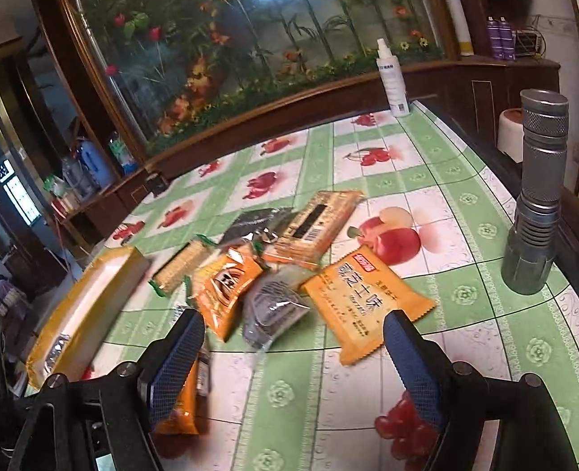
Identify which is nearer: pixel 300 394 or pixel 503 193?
pixel 300 394

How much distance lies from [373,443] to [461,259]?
173 millimetres

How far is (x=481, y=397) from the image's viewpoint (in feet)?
0.178

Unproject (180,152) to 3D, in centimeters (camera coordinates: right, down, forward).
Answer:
(-60.9, -46.5, 141.0)

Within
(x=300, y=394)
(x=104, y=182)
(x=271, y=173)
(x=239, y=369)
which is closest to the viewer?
(x=300, y=394)

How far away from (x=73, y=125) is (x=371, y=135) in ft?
7.637

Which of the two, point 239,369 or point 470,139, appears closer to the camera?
point 239,369

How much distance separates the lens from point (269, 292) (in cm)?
22.4

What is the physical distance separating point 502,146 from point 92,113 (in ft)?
7.382

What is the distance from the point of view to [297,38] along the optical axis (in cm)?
107.6

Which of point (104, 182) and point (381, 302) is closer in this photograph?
point (381, 302)

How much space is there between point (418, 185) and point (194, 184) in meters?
0.528

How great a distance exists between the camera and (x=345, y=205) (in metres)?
0.315

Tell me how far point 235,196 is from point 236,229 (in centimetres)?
16.1

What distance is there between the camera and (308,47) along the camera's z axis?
1101 mm

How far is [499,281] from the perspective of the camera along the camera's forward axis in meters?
0.182

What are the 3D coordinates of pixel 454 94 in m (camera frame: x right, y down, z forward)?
(0.795, -0.685, 1.033)

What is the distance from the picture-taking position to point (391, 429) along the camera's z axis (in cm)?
13.9

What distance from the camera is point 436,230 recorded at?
10.07 inches

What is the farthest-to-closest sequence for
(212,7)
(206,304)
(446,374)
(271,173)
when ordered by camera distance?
(212,7) > (271,173) > (206,304) > (446,374)

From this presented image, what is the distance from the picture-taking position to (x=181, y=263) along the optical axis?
1.166ft

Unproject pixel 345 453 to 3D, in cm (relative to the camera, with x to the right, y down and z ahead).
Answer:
(3.6, 14.3, 13.7)

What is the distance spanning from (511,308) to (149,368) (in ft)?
0.779
